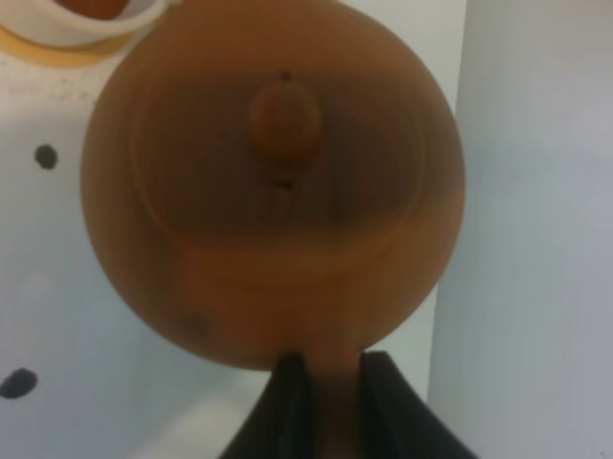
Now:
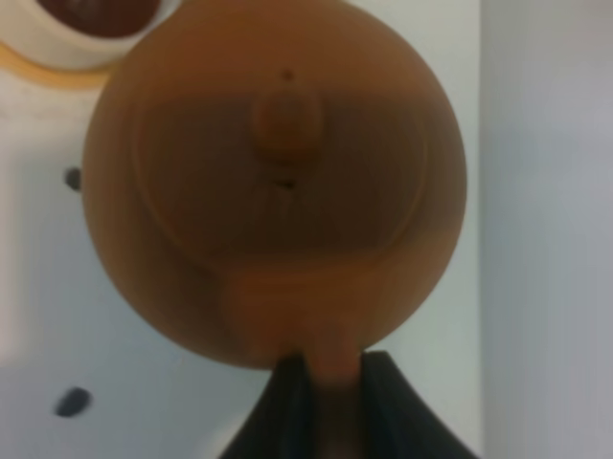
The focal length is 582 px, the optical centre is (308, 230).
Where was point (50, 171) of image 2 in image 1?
[20, 147]
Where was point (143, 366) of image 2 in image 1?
[94, 354]
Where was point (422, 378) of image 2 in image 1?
hidden
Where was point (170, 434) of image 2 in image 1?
[114, 425]
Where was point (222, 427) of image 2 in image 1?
[168, 423]
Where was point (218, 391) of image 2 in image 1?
[168, 386]
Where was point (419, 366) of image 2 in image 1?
hidden
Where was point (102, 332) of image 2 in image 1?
[56, 315]
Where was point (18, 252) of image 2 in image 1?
out of view
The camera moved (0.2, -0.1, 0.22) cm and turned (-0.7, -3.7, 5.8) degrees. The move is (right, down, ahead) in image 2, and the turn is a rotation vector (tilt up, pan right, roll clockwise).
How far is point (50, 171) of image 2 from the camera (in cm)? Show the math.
Match in image 1: (20, 147)
Lens distortion: small
Corrected for the turn = (20, 147) rotated by (0.7, 3.7, -5.8) degrees = (58, 169)
Shift in x = 58 - 50 = 8 px, too small to triangulate
Depth by eye ≈ 19.8 cm
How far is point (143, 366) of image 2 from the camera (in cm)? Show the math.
Match in image 1: (94, 354)
Lens distortion: small
Corrected for the turn = (94, 354) rotated by (0.7, 3.7, -5.8) degrees = (149, 363)
Shift in x = 149 - 143 = 6 px, too small to triangulate
Depth by eye ≈ 23.0 cm
